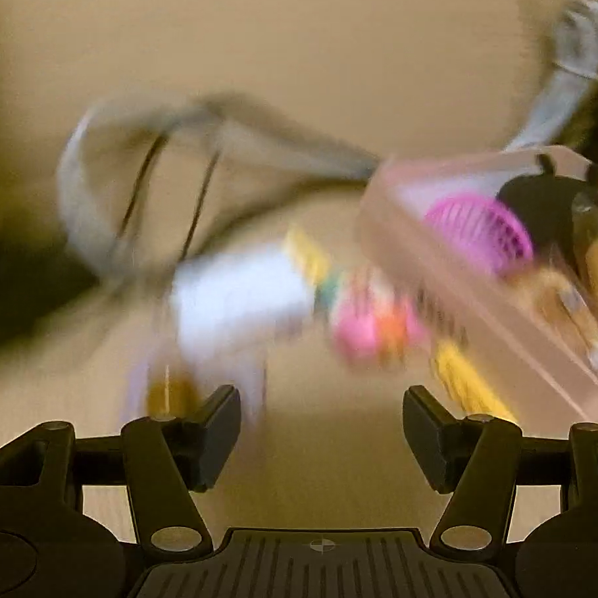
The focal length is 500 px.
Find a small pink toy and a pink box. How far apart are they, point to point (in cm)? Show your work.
Small pink toy: at (375, 322), depth ≈ 25.9 cm
Pink box: at (550, 390), depth ≈ 20.9 cm
Offset across the image ≈ 8.3 cm
Depth offset = 25.9 − 20.9 = 5.0 cm
Straight-line distance = √(offset across the image² + depth offset²) = √(8.3² + 5.0²) = 9.7 cm
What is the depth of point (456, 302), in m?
0.259
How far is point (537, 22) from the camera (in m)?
0.365
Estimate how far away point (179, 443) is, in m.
0.096
